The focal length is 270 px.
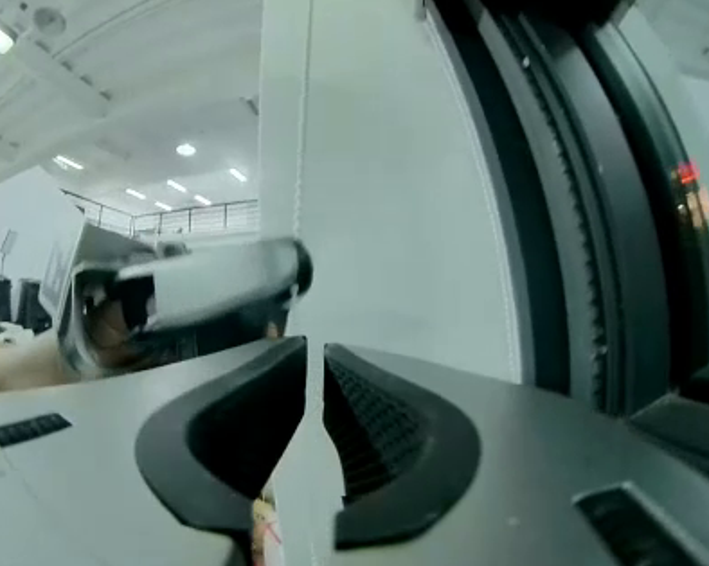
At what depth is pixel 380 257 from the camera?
0.850ft

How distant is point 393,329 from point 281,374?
0.583 feet

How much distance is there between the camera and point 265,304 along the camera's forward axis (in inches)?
4.76

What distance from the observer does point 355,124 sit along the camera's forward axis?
25.7 centimetres

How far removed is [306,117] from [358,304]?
0.689ft

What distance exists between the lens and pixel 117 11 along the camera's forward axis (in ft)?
2.117

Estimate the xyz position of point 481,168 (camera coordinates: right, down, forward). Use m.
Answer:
(0.130, -0.109, 0.245)

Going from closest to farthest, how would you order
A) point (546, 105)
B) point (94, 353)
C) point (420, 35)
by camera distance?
point (94, 353) < point (546, 105) < point (420, 35)

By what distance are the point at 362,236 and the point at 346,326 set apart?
0.284ft

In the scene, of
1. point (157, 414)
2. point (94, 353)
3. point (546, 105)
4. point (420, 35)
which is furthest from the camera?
point (420, 35)

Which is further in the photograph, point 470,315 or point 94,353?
point 470,315

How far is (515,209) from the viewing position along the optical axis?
0.735 feet

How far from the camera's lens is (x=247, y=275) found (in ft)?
0.370

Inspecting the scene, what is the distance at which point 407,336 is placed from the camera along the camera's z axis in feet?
0.848

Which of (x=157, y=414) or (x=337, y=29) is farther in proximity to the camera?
(x=337, y=29)

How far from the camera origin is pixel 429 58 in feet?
0.811

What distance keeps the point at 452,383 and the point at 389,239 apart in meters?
0.190

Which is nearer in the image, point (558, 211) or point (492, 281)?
point (558, 211)

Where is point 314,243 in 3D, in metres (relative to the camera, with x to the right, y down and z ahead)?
(-0.039, -0.038, 0.263)

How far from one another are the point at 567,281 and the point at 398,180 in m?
0.178

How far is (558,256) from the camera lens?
0.702 feet

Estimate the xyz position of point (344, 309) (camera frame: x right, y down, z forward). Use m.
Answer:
(-0.009, 0.026, 0.262)

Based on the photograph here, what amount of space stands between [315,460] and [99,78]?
8.075 ft
